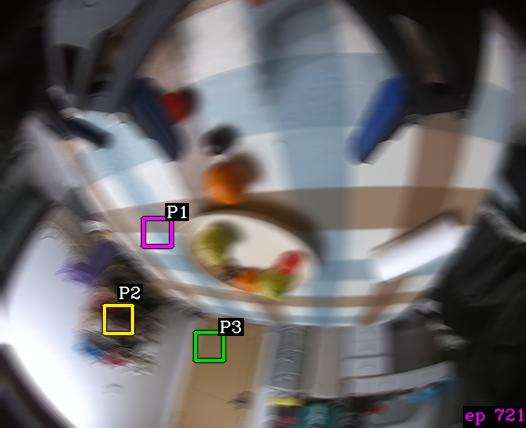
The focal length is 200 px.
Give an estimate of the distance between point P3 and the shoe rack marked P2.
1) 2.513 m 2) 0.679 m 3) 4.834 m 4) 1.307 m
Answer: 4
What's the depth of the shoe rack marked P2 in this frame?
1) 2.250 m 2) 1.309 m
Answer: 2
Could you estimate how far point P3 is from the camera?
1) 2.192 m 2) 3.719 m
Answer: 1
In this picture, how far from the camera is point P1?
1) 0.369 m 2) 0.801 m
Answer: 1
